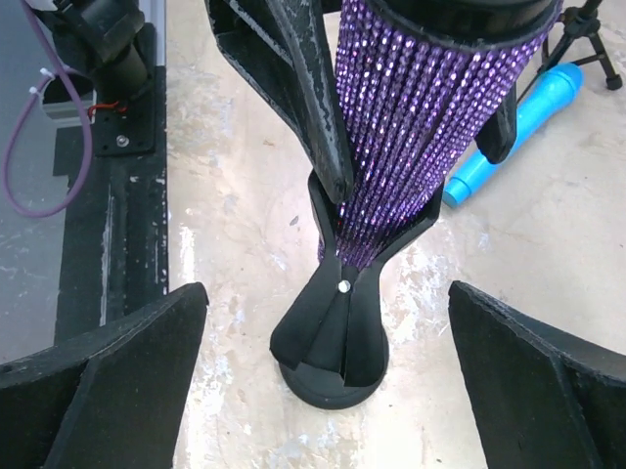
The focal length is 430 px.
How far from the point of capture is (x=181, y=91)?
1.796ft

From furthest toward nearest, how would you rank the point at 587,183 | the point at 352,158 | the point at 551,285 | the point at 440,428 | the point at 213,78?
1. the point at 213,78
2. the point at 587,183
3. the point at 551,285
4. the point at 440,428
5. the point at 352,158

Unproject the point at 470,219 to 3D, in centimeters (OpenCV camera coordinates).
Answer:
(17.8, -1.7, 47.1)

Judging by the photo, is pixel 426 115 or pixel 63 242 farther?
pixel 63 242

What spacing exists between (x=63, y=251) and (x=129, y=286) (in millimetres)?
86

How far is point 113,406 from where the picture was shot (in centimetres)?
8.9

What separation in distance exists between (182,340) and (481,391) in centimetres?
8.8

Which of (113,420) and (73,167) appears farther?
(73,167)

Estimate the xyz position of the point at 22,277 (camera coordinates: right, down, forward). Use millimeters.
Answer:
(-306, 46, 455)

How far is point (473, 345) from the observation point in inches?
4.78

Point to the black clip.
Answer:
(346, 313)

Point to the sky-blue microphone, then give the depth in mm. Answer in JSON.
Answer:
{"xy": [540, 105], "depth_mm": 480}

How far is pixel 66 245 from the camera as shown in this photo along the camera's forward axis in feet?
1.534

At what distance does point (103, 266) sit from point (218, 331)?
14.5cm

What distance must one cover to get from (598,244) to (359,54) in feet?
1.577

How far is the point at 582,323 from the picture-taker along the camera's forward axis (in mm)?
426

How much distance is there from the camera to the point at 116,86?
50.3 centimetres

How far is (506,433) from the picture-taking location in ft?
0.326

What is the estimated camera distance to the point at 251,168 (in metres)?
0.504
